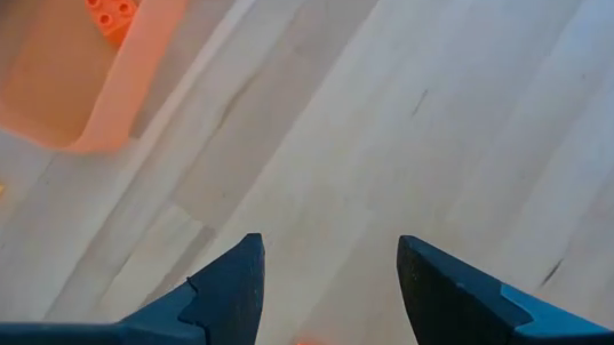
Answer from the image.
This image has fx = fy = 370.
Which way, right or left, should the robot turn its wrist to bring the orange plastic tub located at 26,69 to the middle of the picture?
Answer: Left
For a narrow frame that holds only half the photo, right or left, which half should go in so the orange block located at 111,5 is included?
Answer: Left
